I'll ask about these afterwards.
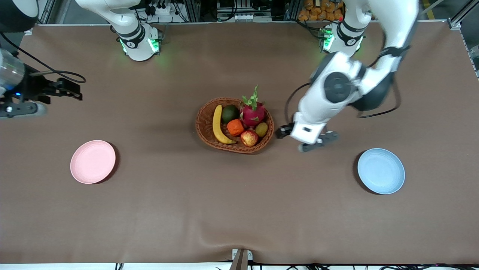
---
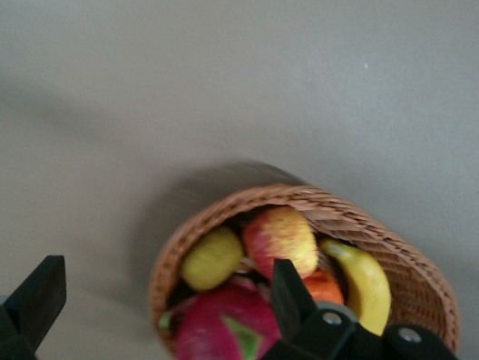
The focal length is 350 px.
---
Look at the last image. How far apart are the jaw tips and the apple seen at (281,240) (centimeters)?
about 16.7 cm

